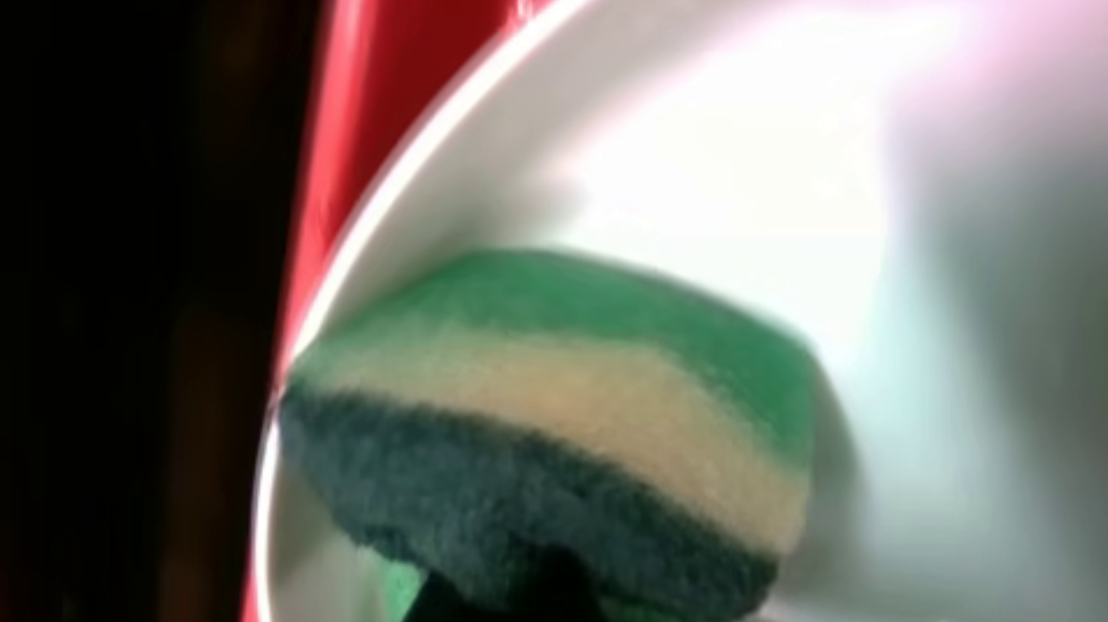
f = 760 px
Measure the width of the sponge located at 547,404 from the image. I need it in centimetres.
3.5 cm.
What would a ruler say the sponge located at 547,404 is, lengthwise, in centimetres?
6.0 cm.
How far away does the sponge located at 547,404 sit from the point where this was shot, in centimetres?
8.1 cm.
